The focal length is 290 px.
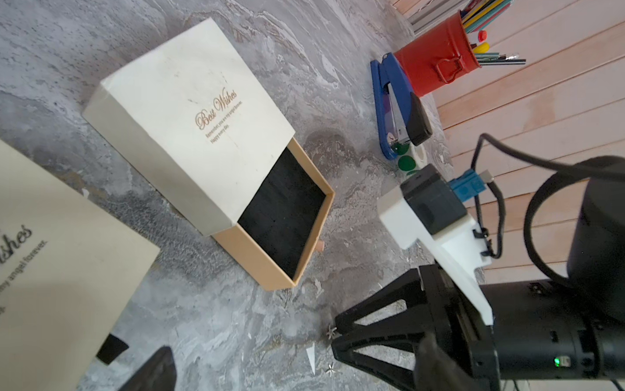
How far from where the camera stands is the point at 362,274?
0.306 metres

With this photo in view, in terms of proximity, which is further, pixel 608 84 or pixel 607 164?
pixel 608 84

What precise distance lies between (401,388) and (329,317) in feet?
0.230

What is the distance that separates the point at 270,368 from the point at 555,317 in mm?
180

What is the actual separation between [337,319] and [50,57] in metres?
0.252

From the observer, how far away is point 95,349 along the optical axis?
0.105m

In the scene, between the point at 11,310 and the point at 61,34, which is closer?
the point at 11,310

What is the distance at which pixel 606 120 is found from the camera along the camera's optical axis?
1.892 feet

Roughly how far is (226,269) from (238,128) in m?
0.086

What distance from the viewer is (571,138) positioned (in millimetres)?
608

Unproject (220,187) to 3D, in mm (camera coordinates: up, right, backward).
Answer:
(4, -52, -162)

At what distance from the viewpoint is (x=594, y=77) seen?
58.1cm

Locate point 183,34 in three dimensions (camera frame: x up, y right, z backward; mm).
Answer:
(89, -76, -167)

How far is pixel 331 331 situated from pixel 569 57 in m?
0.698

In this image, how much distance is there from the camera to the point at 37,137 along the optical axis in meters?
0.133

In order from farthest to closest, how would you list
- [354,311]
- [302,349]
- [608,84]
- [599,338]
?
[608,84]
[354,311]
[302,349]
[599,338]

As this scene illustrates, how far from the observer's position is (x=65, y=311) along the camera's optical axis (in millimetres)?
101

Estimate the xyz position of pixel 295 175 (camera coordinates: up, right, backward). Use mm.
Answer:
(14, -14, -229)

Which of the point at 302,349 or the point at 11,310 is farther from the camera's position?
the point at 302,349

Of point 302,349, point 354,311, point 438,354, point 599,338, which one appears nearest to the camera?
point 438,354

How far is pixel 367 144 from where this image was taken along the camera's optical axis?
383mm

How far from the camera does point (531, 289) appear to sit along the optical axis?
20.7 centimetres

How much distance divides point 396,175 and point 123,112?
358mm
